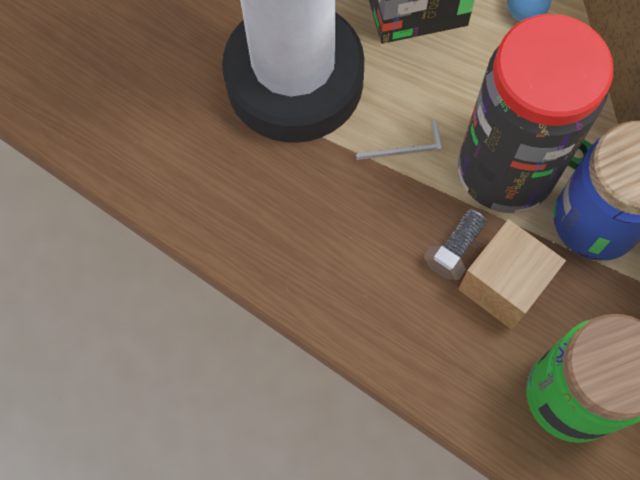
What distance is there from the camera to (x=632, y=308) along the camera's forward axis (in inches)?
24.03

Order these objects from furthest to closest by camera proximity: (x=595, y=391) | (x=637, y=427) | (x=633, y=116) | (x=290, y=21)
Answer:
(x=633, y=116), (x=637, y=427), (x=290, y=21), (x=595, y=391)

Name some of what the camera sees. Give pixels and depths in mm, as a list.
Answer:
- cube (510,274): 572 mm
- jar (589,380): 488 mm

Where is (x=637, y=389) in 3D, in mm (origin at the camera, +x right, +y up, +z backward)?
(173, -81, -486)

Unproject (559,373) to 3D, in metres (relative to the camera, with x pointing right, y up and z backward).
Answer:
(0.136, -0.076, -0.508)

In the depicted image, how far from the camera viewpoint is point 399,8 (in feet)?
2.09

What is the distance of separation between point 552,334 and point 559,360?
0.319ft

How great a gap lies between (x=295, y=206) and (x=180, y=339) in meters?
0.69

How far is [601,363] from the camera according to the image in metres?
0.49

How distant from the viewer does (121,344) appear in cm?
128.4

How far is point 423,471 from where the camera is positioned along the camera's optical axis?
122.1cm

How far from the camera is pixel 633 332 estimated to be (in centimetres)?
49.6

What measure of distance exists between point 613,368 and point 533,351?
113 mm

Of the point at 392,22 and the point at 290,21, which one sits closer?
the point at 290,21

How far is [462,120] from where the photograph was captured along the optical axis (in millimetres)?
658

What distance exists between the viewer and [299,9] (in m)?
0.53

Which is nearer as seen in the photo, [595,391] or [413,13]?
[595,391]

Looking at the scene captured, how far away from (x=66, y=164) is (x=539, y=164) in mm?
336
